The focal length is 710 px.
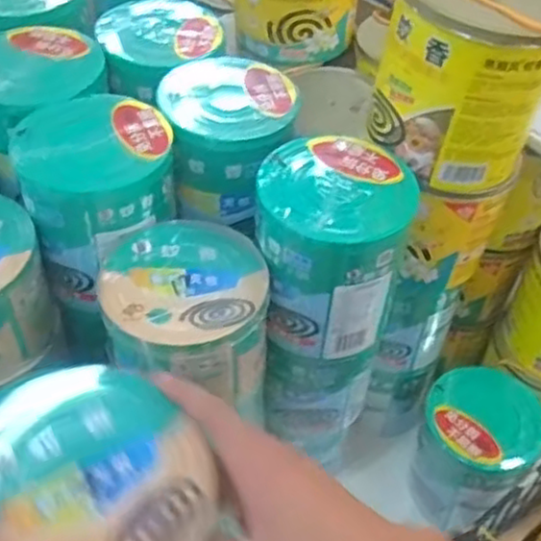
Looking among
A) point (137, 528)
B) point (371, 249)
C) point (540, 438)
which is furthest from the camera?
point (540, 438)

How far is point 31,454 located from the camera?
0.408 m

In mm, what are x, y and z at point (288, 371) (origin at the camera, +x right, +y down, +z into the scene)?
(18, 98, 694)

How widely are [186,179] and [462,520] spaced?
1.642 ft

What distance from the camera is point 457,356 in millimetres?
974

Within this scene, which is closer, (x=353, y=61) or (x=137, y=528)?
(x=137, y=528)

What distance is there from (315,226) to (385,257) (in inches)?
2.46

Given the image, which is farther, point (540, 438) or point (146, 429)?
point (540, 438)

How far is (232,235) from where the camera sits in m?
0.612

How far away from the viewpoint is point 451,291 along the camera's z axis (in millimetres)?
762

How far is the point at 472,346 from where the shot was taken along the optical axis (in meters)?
0.959

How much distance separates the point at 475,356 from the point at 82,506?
2.251 feet

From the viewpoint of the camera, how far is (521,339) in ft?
2.734

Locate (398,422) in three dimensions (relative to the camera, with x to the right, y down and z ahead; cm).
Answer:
(16.5, 19.6, 91.6)

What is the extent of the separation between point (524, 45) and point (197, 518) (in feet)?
1.306

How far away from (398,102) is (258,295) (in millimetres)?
200

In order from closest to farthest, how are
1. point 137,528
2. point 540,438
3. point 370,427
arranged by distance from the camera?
point 137,528 → point 540,438 → point 370,427

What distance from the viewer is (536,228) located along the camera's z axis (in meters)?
0.778

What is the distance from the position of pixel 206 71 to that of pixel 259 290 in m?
0.246

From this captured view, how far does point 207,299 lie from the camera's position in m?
0.569

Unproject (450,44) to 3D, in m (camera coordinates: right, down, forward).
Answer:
(0.135, -0.170, 0.520)

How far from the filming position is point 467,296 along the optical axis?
0.872 m

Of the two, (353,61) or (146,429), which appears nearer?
(146,429)
